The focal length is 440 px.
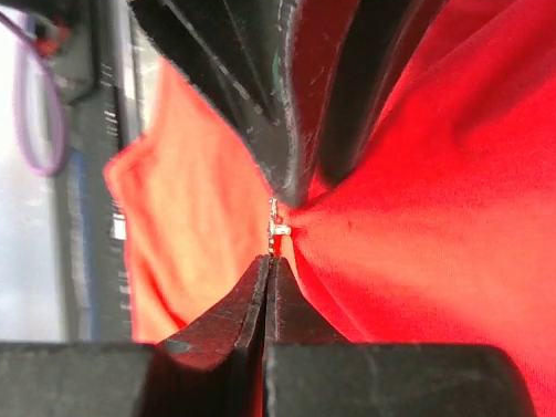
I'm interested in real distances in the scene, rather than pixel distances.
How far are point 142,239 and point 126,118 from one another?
102mm

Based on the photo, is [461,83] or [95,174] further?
[95,174]

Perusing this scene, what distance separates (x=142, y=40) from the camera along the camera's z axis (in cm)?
31.4

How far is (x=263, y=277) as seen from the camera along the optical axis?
12.1cm

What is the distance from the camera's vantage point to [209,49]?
111 mm

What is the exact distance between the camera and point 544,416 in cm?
14.7

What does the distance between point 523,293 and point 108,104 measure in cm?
31.4

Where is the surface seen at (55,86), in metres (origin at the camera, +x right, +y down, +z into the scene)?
(-0.195, -0.107, 0.384)

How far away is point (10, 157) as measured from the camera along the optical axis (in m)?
0.49

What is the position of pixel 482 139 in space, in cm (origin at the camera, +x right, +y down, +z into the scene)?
(7.5, -2.5, 15.8)

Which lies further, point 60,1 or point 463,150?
point 60,1

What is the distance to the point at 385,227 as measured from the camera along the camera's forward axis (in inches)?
6.97

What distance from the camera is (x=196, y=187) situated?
26.5 centimetres

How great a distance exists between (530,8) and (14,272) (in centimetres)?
54.3

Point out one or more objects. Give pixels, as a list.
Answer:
- brooch [278, 229]

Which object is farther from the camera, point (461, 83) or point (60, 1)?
point (60, 1)

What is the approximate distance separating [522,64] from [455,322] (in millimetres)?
96

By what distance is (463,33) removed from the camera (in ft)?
0.54
